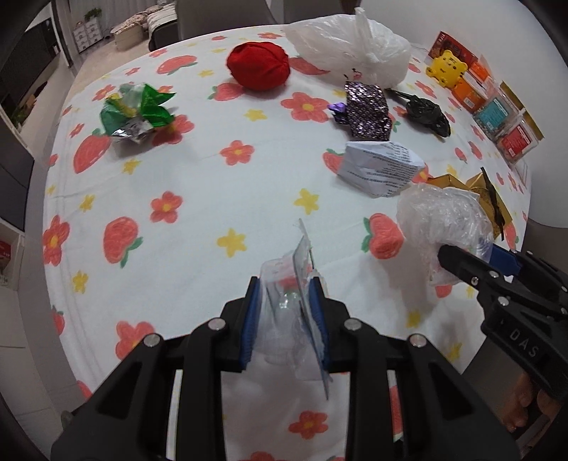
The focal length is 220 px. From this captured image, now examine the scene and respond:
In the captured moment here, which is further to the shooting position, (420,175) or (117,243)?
(420,175)

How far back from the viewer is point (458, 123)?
0.338 metres

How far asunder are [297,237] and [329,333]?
0.123 metres

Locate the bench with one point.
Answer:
(163, 19)

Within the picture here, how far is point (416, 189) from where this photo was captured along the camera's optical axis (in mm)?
128

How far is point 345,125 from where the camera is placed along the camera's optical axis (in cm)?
25.4

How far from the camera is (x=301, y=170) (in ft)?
0.715

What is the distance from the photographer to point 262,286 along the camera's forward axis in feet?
0.378

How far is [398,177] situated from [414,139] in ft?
0.426

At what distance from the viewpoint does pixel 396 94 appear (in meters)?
0.297

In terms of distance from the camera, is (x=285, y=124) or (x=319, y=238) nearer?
(x=319, y=238)

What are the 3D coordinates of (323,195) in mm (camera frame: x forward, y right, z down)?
(211, 37, -34)

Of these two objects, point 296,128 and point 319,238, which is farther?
point 296,128

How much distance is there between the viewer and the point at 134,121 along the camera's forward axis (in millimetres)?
173

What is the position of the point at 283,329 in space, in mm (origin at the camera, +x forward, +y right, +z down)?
(107, -1, 52)

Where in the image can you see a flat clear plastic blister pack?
(298,312)

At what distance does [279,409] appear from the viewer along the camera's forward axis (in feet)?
0.453

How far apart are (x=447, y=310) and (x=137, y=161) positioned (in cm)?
39.3

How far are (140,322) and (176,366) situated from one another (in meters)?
0.123
